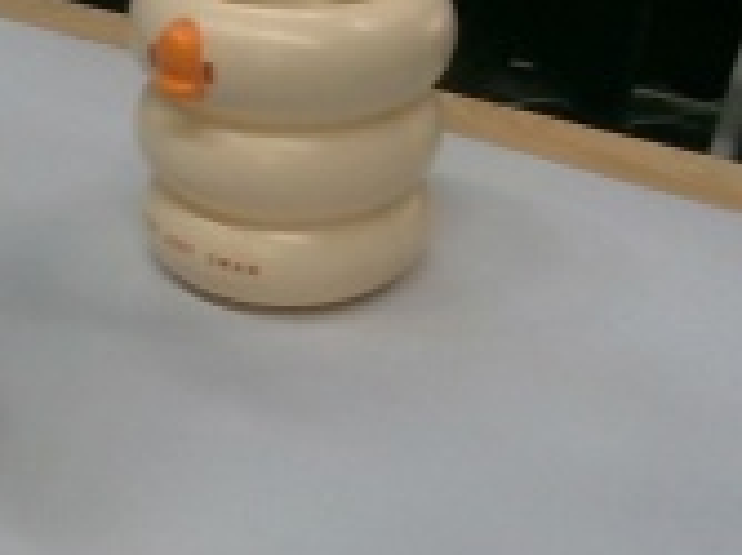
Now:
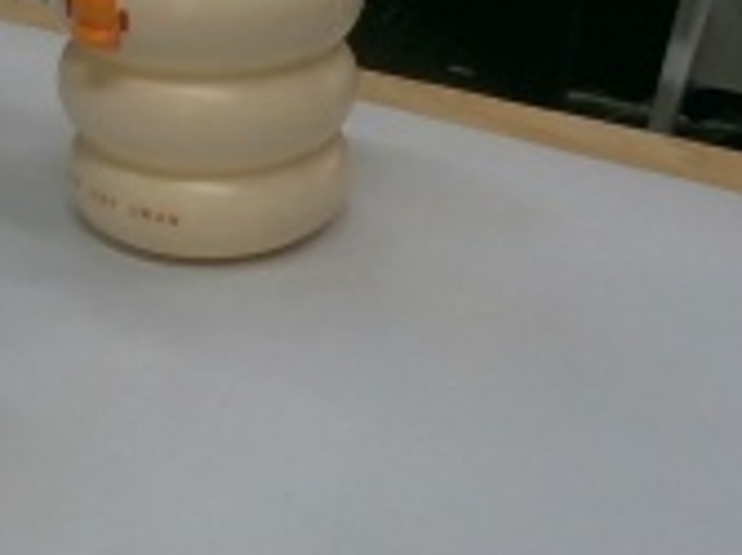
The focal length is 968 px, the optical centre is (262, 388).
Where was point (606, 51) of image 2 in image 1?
[675, 48]
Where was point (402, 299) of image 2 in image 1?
[484, 355]
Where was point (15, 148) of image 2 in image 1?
[86, 180]
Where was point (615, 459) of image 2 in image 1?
[712, 543]
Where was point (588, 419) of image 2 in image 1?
[683, 497]
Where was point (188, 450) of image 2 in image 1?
[268, 522]
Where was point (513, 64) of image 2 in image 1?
[577, 61]
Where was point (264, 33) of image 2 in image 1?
[351, 85]
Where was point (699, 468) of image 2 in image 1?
out of view
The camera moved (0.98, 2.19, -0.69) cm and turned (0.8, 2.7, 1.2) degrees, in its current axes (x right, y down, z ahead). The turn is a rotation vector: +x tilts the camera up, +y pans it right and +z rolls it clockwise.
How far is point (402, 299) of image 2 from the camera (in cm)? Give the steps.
Same point in image 1: (484, 355)
Lens distortion: small
With the camera's turn undone = (484, 355) rotated by (-0.8, -2.7, -1.2) degrees = (436, 365)
Disparity in y = 365 - 299 = 66 px
Pixels from centre = 365 - 388 = -23 px
Depth = (focal length × move down - pixels from centre × move ahead) / disparity = (968 × 2.19 - (-23) × (-0.69)) / 66 = (2119.92 - 15.87) / 66 = 2104.05 / 66 = 31.9 cm
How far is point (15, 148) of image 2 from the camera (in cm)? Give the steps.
Same point in image 1: (86, 180)
Lens distortion: small
With the camera's turn undone = (86, 180) rotated by (-0.8, -2.7, -1.2) degrees = (35, 196)
Disparity in y = 196 - 148 = 48 px
Pixels from centre = 196 - 388 = -192 px
Depth = (focal length × move down - pixels from centre × move ahead) / disparity = (968 × 2.19 - (-192) × (-0.69)) / 48 = (2119.92 - 132.48) / 48 = 1987.44 / 48 = 41.4 cm
